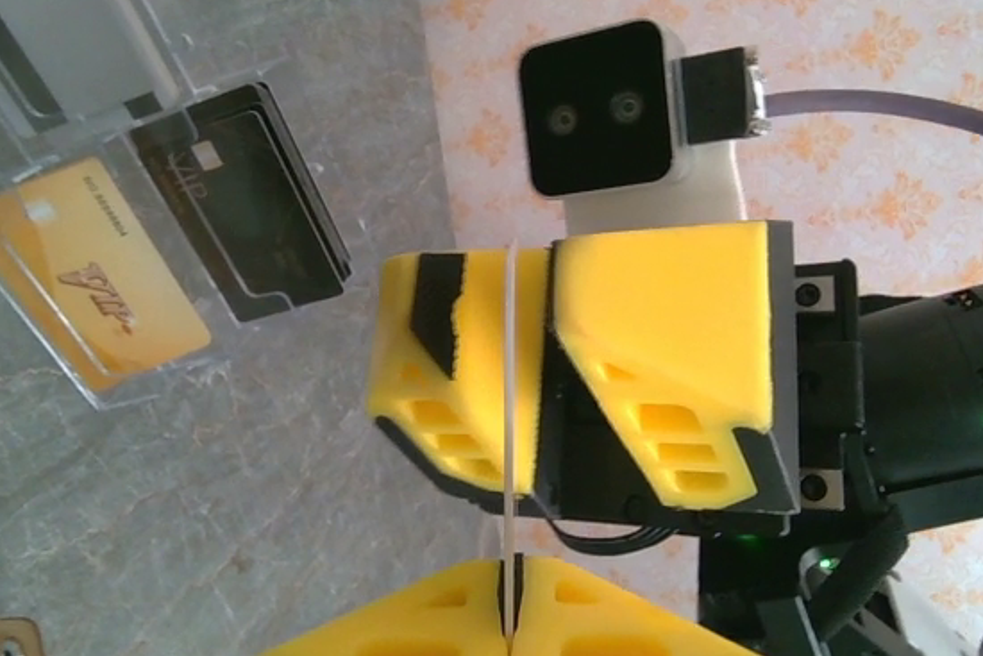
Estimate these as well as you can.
Query: is the black card near x=224, y=159 over 2 centimetres wide
Result: yes
Query: Give your best guess for how wide the yellowish card near x=61, y=236 is. Measure in cm. Round it. Don't use digits.
Result: six centimetres
Query: Please estimate how far the yellowish card near x=61, y=236 lies from the black card near x=224, y=159. Measure in cm. Round it. Don't use digits.
Result: seven centimetres
